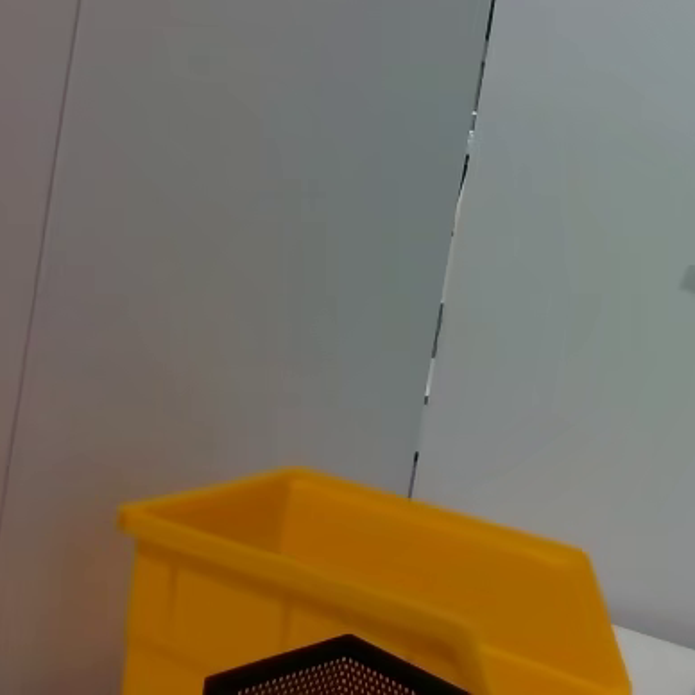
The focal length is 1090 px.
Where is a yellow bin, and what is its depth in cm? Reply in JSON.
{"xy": [267, 565], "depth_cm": 46.5}
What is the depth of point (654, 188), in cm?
81.6
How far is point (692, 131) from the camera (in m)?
0.809
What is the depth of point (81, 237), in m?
0.511
